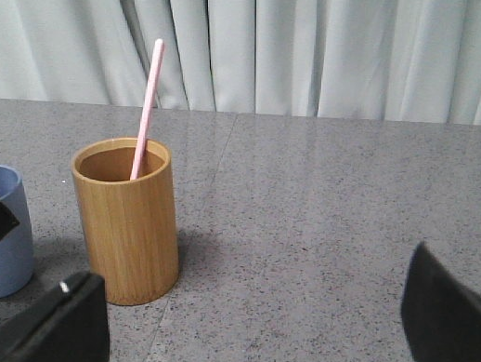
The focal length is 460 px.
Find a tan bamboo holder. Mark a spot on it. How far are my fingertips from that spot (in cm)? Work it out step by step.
Where the fingertips would meet: pixel (254, 301), depth: about 11.7 cm
Tan bamboo holder: pixel (127, 214), depth: about 36.6 cm
Forward = object depth - fingertip depth = 36.6 - 11.7 = 24.9 cm
Right of the fingertips: about -9.5 cm
Down from the fingertips: about -0.1 cm
Distance = sqrt(forward^2 + right^2 + down^2) = sqrt(24.9^2 + (-9.5)^2 + (-0.1)^2) = 26.7 cm
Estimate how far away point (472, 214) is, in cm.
54.2
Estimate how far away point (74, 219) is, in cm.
53.1
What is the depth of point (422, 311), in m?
0.104
